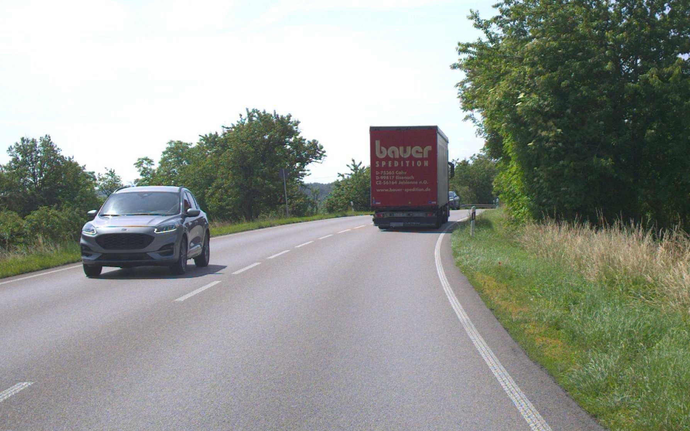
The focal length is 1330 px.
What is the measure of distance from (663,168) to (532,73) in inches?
171

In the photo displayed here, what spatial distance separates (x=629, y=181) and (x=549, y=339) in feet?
72.1

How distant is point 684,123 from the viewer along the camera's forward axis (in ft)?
111

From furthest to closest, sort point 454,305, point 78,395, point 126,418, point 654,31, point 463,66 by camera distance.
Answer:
point 463,66, point 654,31, point 454,305, point 78,395, point 126,418

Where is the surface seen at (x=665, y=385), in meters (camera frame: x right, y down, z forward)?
(2.15, 1.14, 8.88)

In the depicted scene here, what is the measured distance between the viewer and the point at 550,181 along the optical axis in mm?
34603

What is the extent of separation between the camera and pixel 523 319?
15268mm

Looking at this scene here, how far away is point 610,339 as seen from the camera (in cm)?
1302

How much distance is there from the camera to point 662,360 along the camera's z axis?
34.7ft

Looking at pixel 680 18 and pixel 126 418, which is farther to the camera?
pixel 680 18

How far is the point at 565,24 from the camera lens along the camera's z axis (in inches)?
1356

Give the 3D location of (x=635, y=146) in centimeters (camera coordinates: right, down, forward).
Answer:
(740, -175, 3372)

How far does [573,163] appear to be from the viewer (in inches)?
1339

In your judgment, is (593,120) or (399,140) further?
(399,140)

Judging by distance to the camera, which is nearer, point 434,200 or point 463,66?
point 463,66

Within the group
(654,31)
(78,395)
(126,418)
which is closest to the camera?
(126,418)

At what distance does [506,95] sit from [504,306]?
60.5 ft

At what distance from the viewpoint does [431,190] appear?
49.0m

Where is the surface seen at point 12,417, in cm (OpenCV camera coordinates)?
(-222, 134, 888)

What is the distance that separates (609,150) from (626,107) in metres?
2.55

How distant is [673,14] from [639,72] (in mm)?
2740

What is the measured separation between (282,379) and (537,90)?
83.9 feet

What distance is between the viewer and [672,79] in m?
31.8
